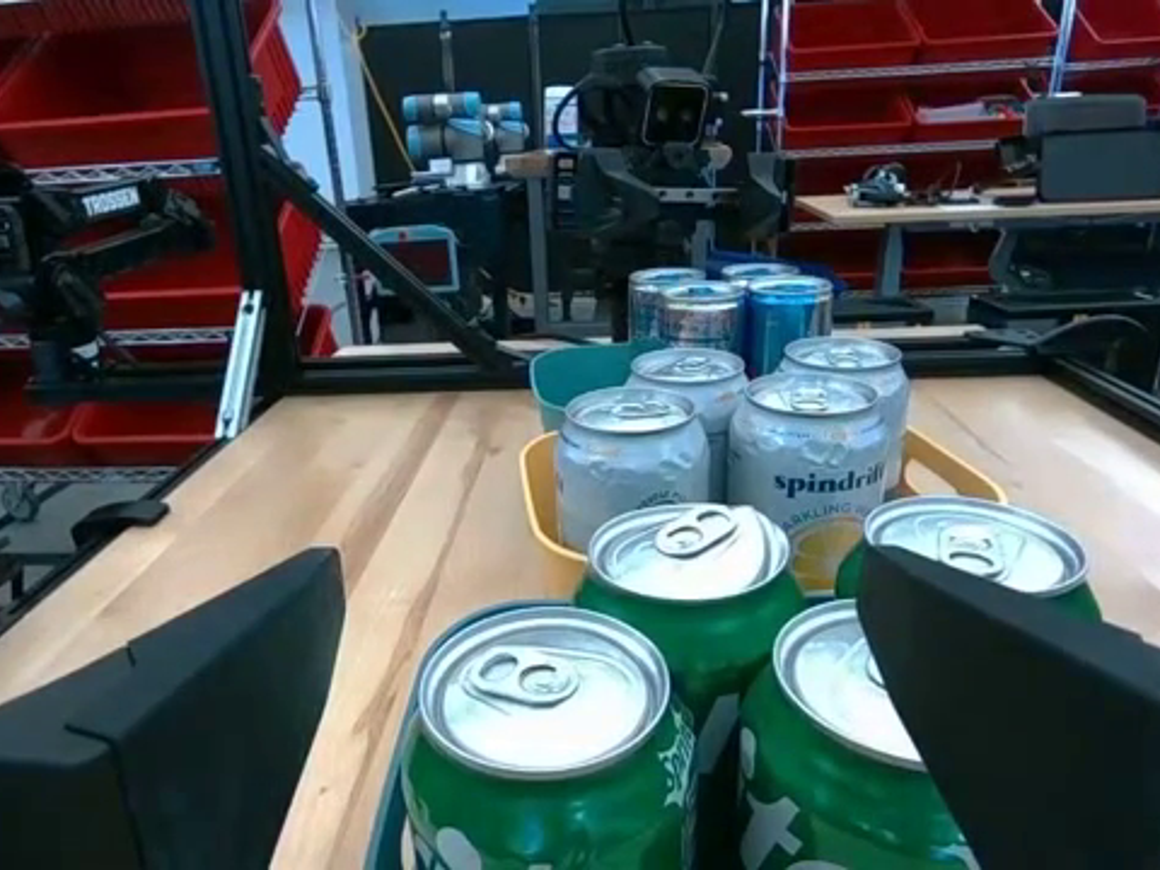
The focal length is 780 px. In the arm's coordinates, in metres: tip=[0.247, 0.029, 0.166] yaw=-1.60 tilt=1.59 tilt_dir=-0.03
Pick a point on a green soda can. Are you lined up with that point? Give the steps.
Green soda can: at (549, 769)
Going straight down, the gripper lands: below the image
Gap right in the image: about -0.010 m
Gap up in the image: about 0.020 m
Image right, in the arm's axes = (cos(yaw), sin(yaw)) = (cos(-1.60), sin(-1.60)) = (-0.029, -1.000)
Image up, in the arm's axes = (-sin(yaw), cos(yaw)) = (1.000, -0.029)
Move = gap right * image right + gap up * image up = -0.010 * (-0.029, -1.000) + 0.020 * (1.000, -0.029) = (0.020, 0.009) m
Target = tip + move = (0.247, 0.029) + (0.020, 0.009) = (0.267, 0.038) m
Distance to move = sqrt(0.020^2 + 0.009^2) = 0.022 m
Lined up (within 0.02 m)? 0.022 >= 0.02, so no
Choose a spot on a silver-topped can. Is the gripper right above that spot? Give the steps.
Silver-topped can: at (634, 457)
Going straight down, the gripper lands: below the image
Gap right in the image: about 0.026 m
Gap up in the image: about 0.185 m
Image right, in the arm's axes = (cos(yaw), sin(yaw)) = (cos(-1.60), sin(-1.60)) = (-0.029, -1.000)
Image up, in the arm's axes = (-sin(yaw), cos(yaw)) = (1.000, -0.029)
Move = gap right * image right + gap up * image up = 0.026 * (-0.029, -1.000) + 0.185 * (1.000, -0.029) = (0.184, -0.031) m
Target = tip + move = (0.247, 0.029) + (0.184, -0.031) = (0.431, -0.002) m
Distance to move = sqrt(0.184^2 + (-0.031)^2) = 0.187 m
Lined up (within 0.02 m)? 0.187 >= 0.02, so no
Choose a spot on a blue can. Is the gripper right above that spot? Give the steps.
Blue can: at (784, 300)
Going straight down, the gripper lands: below the image
Gap right in the image: about 0.138 m
Gap up in the image: about 0.370 m
Image right, in the arm's axes = (cos(yaw), sin(yaw)) = (cos(-1.60), sin(-1.60)) = (-0.029, -1.000)
Image up, in the arm's axes = (-sin(yaw), cos(yaw)) = (1.000, -0.029)
Move = gap right * image right + gap up * image up = 0.138 * (-0.029, -1.000) + 0.370 * (1.000, -0.029) = (0.366, -0.149) m
Target = tip + move = (0.247, 0.029) + (0.366, -0.149) = (0.613, -0.120) m
Distance to move = sqrt(0.366^2 + (-0.149)^2) = 0.395 m
Lined up (within 0.02 m)? 0.395 >= 0.02, so no
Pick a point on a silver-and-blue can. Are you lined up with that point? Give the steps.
Silver-and-blue can: at (704, 303)
Going straight down, the gripper lands: below the image
Gap right in the image: about 0.093 m
Gap up in the image: about 0.381 m
Image right, in the arm's axes = (cos(yaw), sin(yaw)) = (cos(-1.60), sin(-1.60)) = (-0.029, -1.000)
Image up, in the arm's axes = (-sin(yaw), cos(yaw)) = (1.000, -0.029)
Move = gap right * image right + gap up * image up = 0.093 * (-0.029, -1.000) + 0.381 * (1.000, -0.029) = (0.378, -0.104) m
Target = tip + move = (0.247, 0.029) + (0.378, -0.104) = (0.625, -0.075) m
Distance to move = sqrt(0.378^2 + (-0.104)^2) = 0.392 m
Lined up (within 0.02 m)? 0.392 >= 0.02, so no
